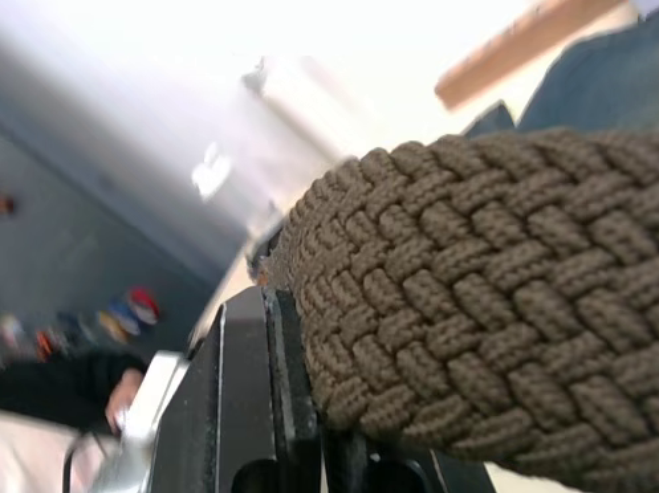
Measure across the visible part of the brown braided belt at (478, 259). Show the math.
Physical size ≈ 3.6 cm
Endpoints: (478, 139), (478, 459)
Size in pixels = 459 - 139 = 320 px
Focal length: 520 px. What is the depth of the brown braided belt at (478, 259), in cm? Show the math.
Depth = focal length · physical size / size in pixels = 520 · 3.6 / 320 = 5.8 cm
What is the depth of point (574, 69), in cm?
43.1
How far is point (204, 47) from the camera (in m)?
0.810
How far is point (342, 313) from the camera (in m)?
0.062
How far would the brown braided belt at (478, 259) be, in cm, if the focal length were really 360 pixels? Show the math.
Depth = focal length · physical size / size in pixels = 360 · 3.6 / 320 = 4.0 cm
